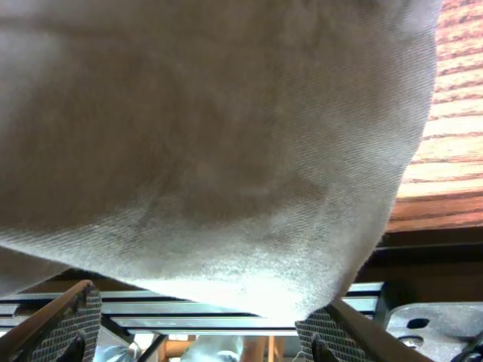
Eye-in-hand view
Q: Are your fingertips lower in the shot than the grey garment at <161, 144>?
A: Yes.
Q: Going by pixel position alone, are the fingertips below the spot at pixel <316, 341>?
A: No.
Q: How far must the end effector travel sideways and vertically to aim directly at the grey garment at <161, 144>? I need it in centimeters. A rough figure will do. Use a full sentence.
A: The alignment correction needed for the grey garment at <161, 144> in the gripper frame is 1 cm to the left and 5 cm up.
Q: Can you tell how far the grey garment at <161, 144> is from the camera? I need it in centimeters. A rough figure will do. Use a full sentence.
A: The grey garment at <161, 144> is at a depth of 7 cm.
